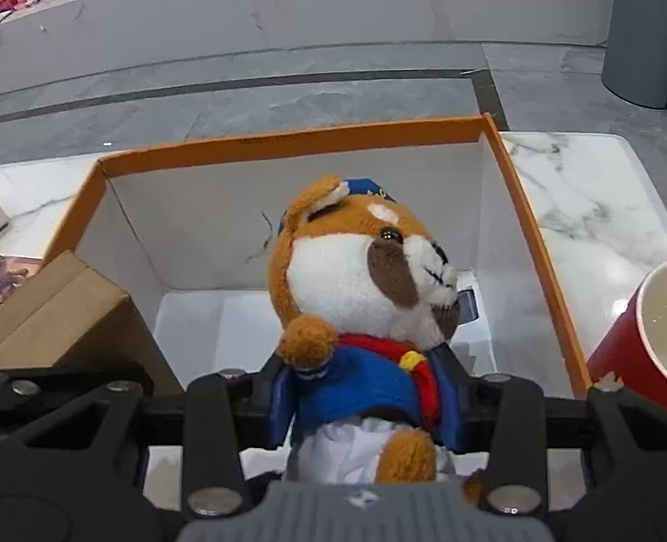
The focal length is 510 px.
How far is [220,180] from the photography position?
0.279 metres

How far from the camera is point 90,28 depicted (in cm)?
168.0

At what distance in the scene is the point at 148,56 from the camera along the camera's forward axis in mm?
1764

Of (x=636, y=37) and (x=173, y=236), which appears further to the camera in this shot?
(x=636, y=37)

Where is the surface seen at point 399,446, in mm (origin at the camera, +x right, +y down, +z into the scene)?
(13, 36, 99)

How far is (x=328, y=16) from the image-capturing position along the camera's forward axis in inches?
63.17

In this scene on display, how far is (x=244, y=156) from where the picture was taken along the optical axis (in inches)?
10.62

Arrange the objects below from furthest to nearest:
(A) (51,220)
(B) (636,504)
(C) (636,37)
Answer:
(C) (636,37) > (A) (51,220) > (B) (636,504)

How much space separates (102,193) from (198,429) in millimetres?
233

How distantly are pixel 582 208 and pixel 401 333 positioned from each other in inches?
12.29

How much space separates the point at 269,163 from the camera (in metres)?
0.273

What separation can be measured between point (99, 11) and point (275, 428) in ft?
6.717

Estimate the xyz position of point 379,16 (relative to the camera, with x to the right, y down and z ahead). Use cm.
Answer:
(14.5, -87.3, 158.4)

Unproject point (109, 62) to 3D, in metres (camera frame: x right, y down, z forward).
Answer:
(-0.925, -0.819, 1.786)

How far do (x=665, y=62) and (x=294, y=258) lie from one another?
61.82 inches

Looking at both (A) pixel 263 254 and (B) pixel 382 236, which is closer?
(B) pixel 382 236

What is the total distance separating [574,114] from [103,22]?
1.715m

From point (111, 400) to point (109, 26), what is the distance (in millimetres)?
2037

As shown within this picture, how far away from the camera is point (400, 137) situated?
26.3cm

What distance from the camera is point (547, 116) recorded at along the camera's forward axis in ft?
4.073

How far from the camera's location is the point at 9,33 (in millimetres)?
1687

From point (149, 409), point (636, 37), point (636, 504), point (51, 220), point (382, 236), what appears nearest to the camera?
point (636, 504)
